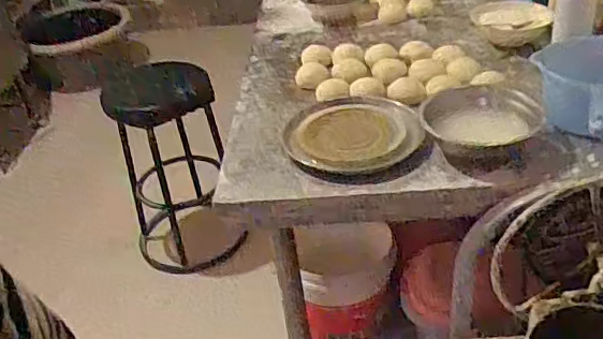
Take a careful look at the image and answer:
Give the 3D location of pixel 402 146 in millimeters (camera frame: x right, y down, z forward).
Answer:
(165, -37, 993)

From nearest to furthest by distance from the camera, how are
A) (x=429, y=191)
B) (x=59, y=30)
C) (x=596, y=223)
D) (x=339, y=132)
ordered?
(x=596, y=223), (x=429, y=191), (x=339, y=132), (x=59, y=30)

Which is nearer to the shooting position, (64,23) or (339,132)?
(339,132)

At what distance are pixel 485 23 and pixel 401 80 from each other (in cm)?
26.9

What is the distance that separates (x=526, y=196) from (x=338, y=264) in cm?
47.5

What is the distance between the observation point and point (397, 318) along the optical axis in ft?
4.20

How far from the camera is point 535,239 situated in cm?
88.0

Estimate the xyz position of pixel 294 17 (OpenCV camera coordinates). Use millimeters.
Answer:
(-17, -373, 1505)

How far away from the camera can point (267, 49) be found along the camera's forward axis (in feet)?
4.43

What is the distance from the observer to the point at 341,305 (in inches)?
51.74

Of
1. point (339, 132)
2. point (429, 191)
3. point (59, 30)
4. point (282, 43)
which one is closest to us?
point (429, 191)

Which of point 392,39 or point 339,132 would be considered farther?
point 392,39

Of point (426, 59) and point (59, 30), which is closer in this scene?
point (426, 59)

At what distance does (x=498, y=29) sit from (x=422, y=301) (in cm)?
59.3

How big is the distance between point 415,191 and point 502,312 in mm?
388

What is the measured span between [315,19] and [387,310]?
687mm

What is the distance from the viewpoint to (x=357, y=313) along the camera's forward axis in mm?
1315

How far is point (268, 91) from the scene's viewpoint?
121.9 centimetres

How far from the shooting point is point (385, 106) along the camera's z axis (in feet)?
3.55

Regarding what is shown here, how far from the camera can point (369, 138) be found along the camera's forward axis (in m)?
1.02

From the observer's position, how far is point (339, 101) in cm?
111.6

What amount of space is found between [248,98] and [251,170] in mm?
257

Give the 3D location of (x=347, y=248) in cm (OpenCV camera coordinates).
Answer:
(9.3, 16.2, 125.3)
